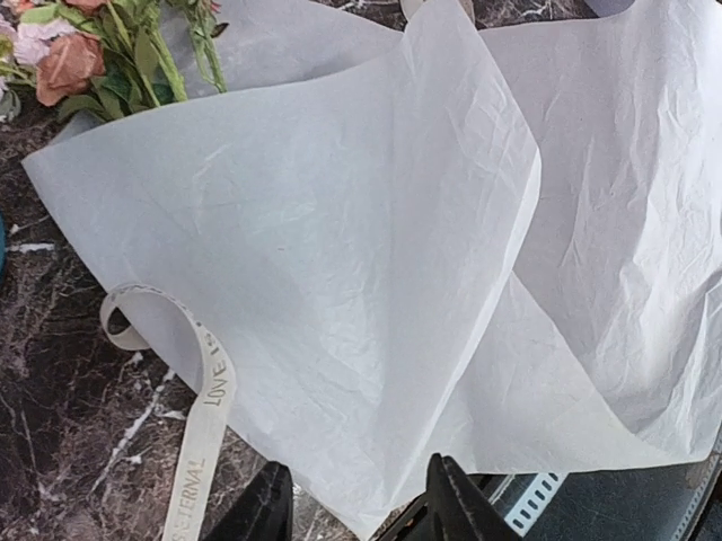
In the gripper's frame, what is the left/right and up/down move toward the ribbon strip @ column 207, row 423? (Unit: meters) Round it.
0.09 m left, 0.09 m down.
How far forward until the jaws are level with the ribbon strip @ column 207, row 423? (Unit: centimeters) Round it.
~10 cm.
